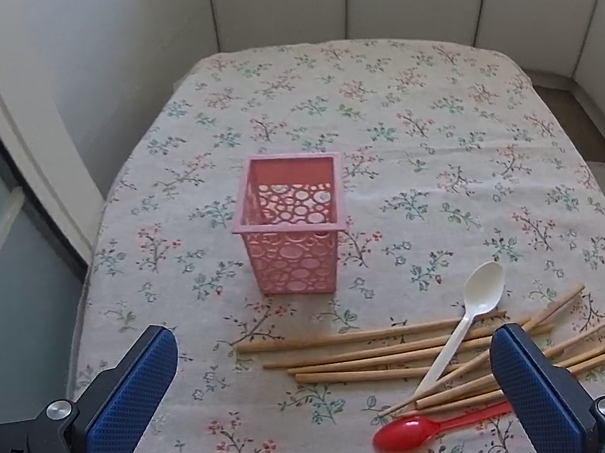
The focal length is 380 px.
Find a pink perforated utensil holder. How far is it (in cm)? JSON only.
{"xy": [289, 198], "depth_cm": 33.0}
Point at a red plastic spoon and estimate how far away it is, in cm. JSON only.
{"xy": [400, 435], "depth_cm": 24.9}
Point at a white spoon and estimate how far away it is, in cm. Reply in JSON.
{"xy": [486, 285], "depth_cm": 33.6}
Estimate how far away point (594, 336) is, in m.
0.301
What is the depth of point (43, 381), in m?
0.262
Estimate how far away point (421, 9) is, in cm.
98.8
